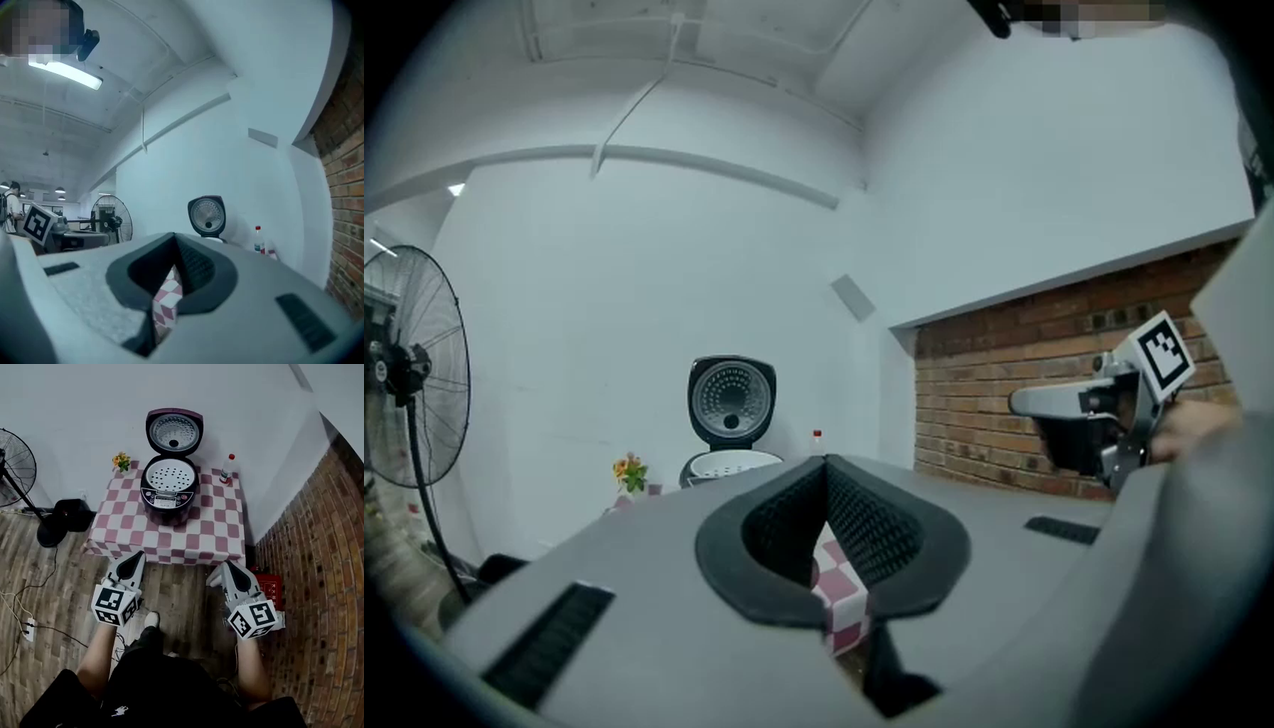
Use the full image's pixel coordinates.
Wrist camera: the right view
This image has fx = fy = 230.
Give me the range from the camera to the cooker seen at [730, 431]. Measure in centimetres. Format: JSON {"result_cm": 65.0}
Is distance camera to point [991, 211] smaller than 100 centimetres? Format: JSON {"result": true}
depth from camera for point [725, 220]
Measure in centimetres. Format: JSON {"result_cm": 83.8}
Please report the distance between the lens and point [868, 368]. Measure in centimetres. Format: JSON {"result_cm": 100.4}
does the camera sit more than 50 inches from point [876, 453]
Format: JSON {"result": false}
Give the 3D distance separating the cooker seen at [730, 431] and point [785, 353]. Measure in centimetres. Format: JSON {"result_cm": 39.0}
